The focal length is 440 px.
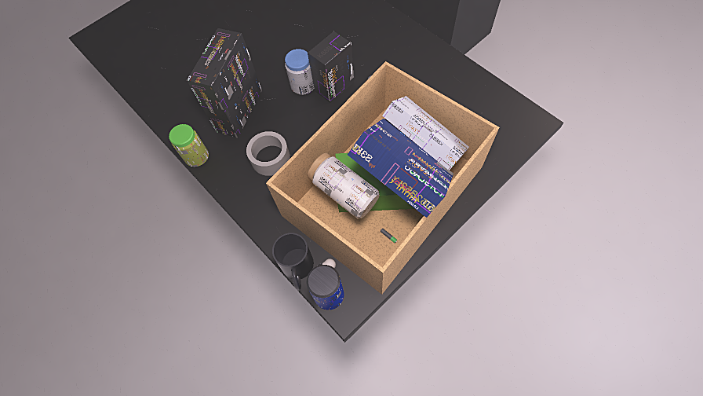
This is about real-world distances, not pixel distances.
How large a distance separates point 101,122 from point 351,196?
1.70m

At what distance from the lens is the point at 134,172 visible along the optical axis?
6.413ft

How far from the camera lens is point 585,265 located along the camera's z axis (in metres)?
1.68

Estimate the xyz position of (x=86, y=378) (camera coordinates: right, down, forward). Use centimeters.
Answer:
(-95.1, 64.6, 159.3)

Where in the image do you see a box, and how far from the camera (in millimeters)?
(226, 82), 1027 millimeters

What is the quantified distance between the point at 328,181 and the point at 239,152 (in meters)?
0.33

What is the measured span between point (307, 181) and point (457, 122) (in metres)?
0.37

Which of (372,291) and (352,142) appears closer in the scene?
(372,291)

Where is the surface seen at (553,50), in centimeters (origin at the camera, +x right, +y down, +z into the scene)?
(97.1, -70.7, 213.4)

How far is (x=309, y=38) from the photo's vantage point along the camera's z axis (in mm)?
1295

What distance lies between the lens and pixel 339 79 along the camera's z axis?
1151 millimetres

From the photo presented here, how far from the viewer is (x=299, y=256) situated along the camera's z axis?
1.01 m

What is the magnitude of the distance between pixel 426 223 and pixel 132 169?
5.115ft

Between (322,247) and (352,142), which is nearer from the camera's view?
(322,247)

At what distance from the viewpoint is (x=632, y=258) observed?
168.4 centimetres

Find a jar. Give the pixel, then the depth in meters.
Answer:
(299, 71), 1.125 meters

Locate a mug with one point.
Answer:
(291, 254)

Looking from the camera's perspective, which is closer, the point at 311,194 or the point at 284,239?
the point at 284,239

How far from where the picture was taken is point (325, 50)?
1.08 m

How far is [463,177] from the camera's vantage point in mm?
928
